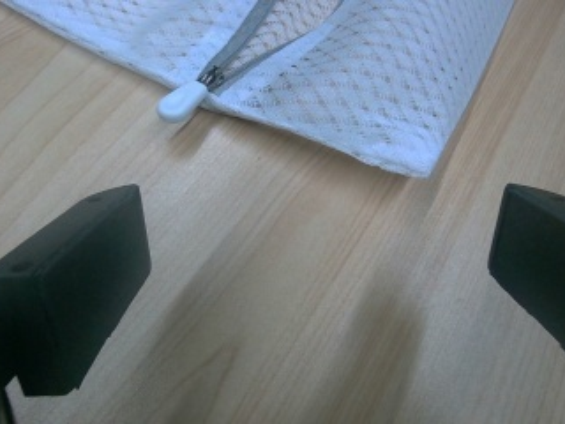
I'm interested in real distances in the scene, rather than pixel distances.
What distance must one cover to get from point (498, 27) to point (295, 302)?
0.509 ft

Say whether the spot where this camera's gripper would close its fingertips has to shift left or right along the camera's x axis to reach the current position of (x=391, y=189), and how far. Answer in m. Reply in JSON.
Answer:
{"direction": "right", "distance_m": 0.030}

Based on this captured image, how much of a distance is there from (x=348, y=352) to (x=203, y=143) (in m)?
0.084

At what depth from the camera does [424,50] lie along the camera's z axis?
0.452 ft

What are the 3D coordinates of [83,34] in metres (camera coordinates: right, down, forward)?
(-0.078, -0.070, 0.153)

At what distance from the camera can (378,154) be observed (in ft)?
0.411

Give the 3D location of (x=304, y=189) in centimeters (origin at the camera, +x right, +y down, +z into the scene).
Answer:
(0.8, -0.8, 13.2)

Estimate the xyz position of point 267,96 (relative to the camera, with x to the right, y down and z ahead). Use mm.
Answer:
(-5, -43, 142)

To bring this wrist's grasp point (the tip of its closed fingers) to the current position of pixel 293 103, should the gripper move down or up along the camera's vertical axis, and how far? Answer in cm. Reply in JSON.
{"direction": "up", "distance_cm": 3.5}

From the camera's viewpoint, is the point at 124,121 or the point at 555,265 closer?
the point at 555,265

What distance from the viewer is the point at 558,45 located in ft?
0.584

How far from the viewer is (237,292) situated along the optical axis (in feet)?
0.378

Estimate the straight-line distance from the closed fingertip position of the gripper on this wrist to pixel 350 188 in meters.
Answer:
0.031

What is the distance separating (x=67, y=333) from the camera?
6.4 centimetres

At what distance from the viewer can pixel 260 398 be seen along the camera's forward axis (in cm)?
10.4

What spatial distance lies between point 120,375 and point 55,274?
0.053 m

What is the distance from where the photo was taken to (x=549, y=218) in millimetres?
73

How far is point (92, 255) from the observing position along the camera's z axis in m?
0.072

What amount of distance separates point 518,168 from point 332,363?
0.340 feet

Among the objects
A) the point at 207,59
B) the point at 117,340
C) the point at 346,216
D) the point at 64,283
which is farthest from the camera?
the point at 207,59

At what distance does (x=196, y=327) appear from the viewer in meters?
0.110

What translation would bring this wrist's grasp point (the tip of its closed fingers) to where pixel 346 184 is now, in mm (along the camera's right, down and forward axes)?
(14, -5, 27)

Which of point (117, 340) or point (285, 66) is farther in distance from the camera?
point (285, 66)

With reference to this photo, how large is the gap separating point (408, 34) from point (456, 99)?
0.030 meters

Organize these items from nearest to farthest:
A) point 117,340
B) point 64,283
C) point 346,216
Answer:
point 64,283
point 117,340
point 346,216

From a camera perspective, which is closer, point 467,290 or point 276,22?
point 467,290
